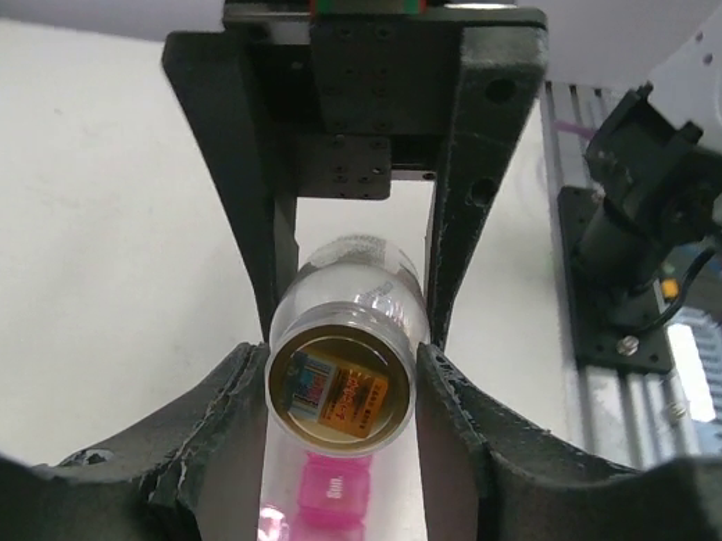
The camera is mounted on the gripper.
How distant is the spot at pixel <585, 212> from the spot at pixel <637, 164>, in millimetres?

approximately 139 mm

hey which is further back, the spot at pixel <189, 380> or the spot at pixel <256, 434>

the spot at pixel <189, 380>

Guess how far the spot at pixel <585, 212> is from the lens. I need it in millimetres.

approximately 493 mm

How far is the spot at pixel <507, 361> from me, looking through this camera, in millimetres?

approximately 390 mm

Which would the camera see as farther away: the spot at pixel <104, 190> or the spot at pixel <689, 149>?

the spot at pixel <104, 190>

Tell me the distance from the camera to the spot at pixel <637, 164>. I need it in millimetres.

approximately 357 mm

